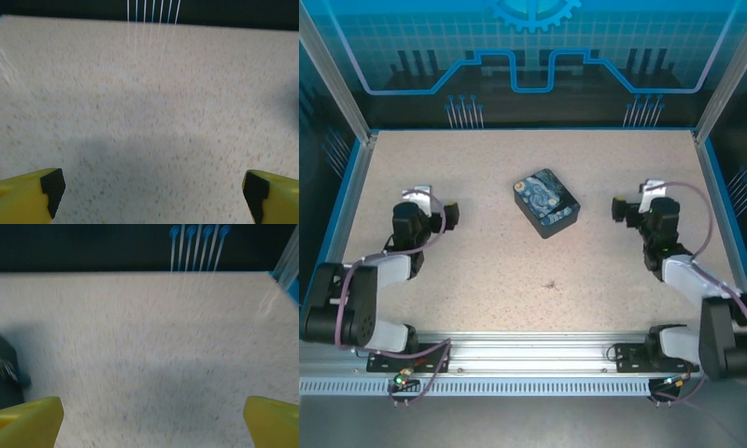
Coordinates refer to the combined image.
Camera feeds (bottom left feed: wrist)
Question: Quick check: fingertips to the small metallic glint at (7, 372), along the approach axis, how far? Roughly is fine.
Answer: 13 cm

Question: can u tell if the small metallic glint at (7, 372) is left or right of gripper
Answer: left

